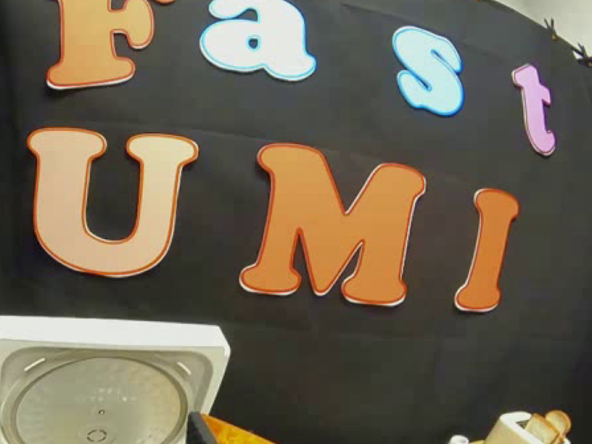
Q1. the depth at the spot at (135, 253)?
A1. 734 millimetres

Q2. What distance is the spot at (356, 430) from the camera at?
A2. 864 millimetres

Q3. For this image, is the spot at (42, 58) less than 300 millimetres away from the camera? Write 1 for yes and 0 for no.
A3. 0

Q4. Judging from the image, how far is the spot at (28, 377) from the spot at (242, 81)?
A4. 677 millimetres

